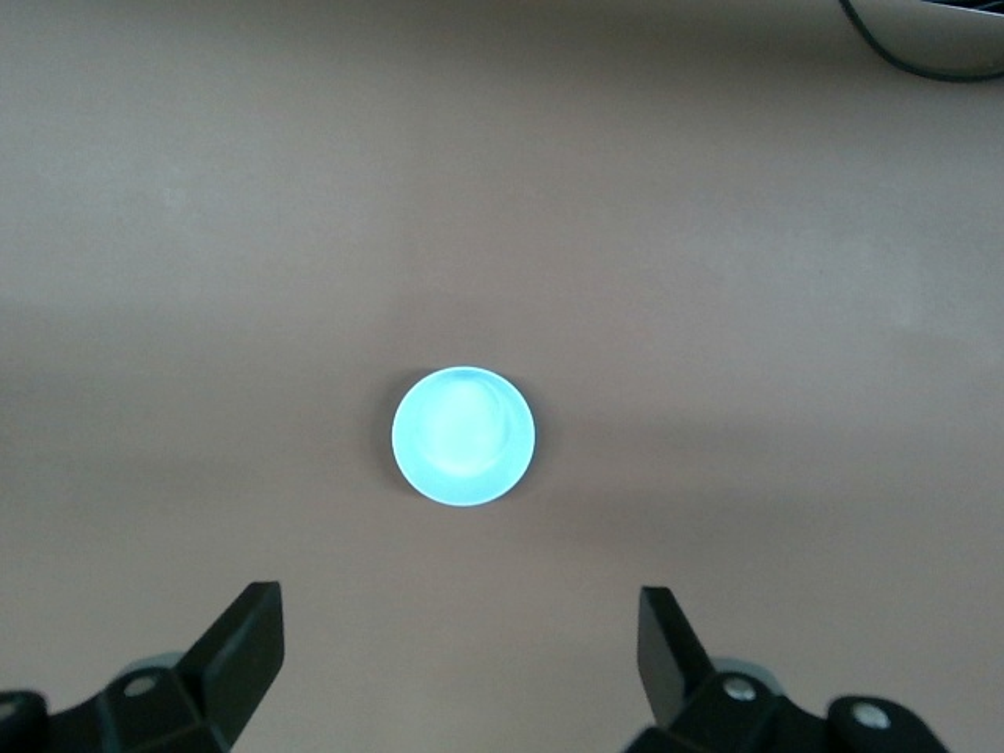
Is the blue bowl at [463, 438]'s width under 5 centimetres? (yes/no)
No.
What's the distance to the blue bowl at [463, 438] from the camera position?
Around 55.3 centimetres.
